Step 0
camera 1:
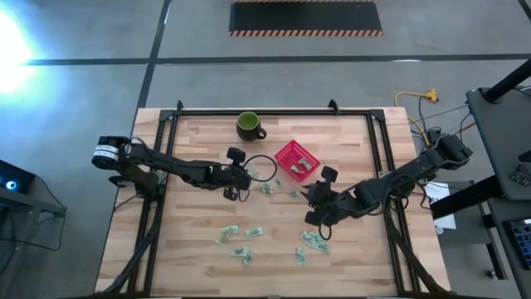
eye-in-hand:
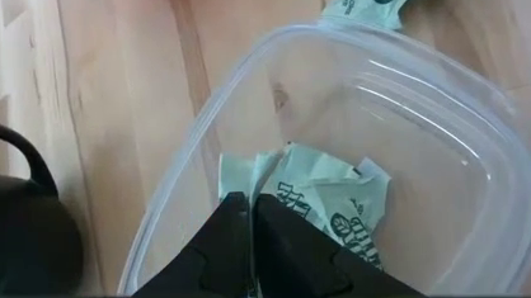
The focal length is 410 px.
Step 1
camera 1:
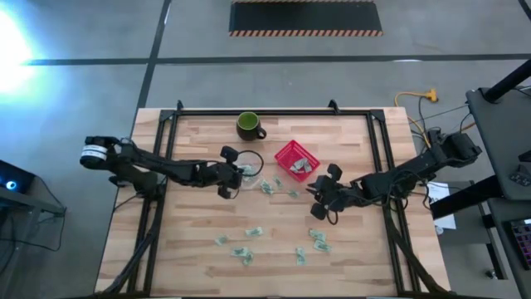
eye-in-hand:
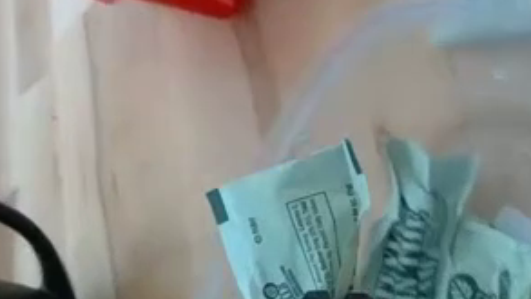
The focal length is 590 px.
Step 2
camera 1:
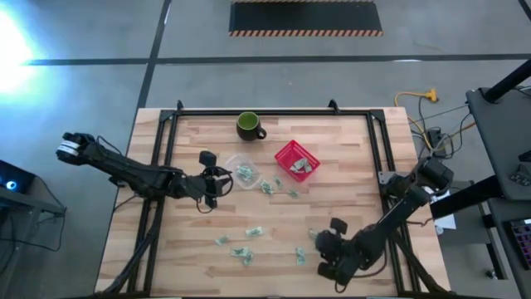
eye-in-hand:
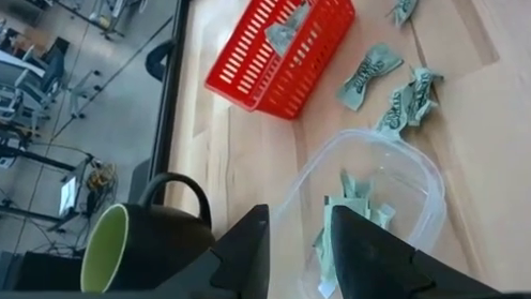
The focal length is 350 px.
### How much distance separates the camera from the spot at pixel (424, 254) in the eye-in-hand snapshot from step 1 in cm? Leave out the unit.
14.2

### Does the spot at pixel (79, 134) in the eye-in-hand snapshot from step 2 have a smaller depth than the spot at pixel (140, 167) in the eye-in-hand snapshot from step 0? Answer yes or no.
no

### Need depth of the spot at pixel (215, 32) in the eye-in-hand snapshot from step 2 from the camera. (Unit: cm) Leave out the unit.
54.3

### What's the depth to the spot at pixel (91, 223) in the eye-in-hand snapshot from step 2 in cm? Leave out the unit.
275.0

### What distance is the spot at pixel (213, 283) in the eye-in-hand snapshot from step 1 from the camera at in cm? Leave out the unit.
21.2

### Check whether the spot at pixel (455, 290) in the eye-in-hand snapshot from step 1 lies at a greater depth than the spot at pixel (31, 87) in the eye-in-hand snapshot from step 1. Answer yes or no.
no

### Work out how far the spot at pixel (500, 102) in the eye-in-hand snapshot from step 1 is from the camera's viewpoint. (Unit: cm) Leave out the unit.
15.8

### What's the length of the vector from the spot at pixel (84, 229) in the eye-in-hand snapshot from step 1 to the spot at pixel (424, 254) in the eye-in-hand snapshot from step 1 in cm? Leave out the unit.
19.0

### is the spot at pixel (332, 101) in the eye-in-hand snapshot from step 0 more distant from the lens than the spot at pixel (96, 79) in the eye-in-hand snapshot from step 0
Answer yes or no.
no

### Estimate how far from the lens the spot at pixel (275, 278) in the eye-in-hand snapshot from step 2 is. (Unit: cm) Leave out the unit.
29.3

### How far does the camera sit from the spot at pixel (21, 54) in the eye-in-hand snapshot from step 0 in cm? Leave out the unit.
28.7

